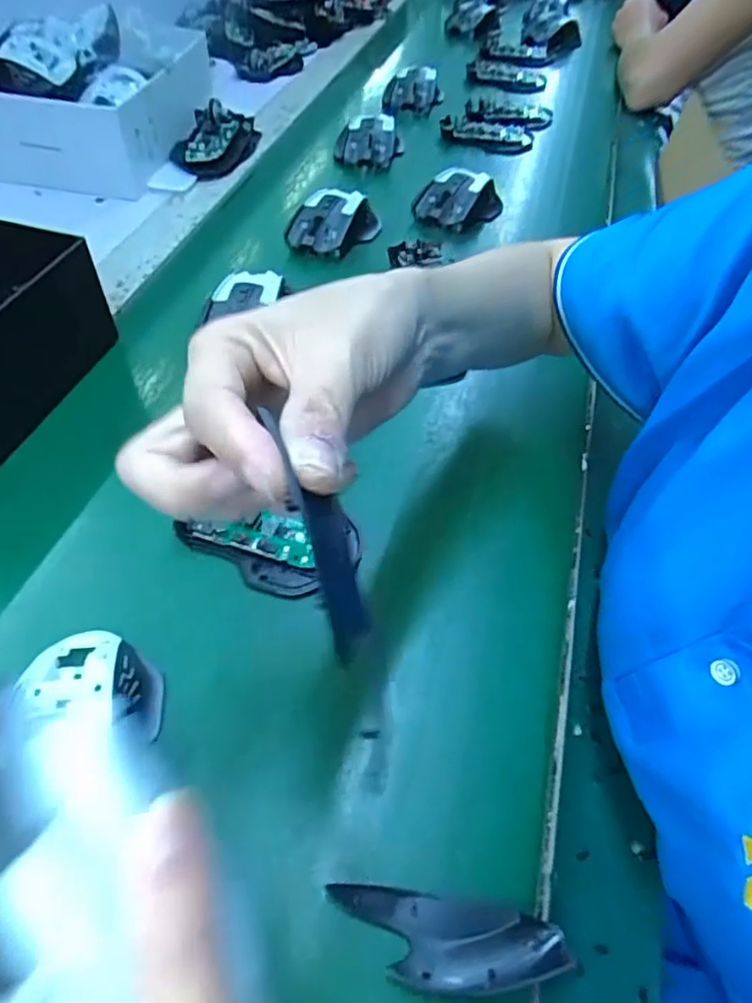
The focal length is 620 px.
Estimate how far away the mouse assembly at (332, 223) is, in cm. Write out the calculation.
Endpoints: (286, 228), (381, 227)
Physical span ≈ 9.3 cm
Span in pixels = √((381 - 286)² + (228 - 227)²) = 95 px
Depth = focal length · physical span / span in pixels = 620 · 9.3 / 95 = 60.7 cm
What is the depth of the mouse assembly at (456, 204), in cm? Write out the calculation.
Endpoints: (411, 205), (503, 205)
Physical span ≈ 9.6 cm
Span in pixels = 503 - 411 = 92 px
Depth = focal length · physical span / span in pixels = 620 · 9.6 / 92 = 64.7 cm
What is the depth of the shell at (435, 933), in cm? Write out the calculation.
Endpoints: (335, 905), (566, 940)
Physical span ≈ 9.9 cm
Span in pixels = √((566 - 335)² + (940 - 905)²) = 234 px
Depth = focal length · physical span / span in pixels = 620 · 9.9 / 234 = 26.2 cm
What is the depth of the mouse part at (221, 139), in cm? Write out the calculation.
Endpoints: (238, 113), (197, 180)
Physical span ≈ 9.0 cm
Span in pixels = √((238 - 197)² + (180 - 113)²) = 79 px
Depth = focal length · physical span / span in pixels = 620 · 9.0 / 79 = 70.6 cm
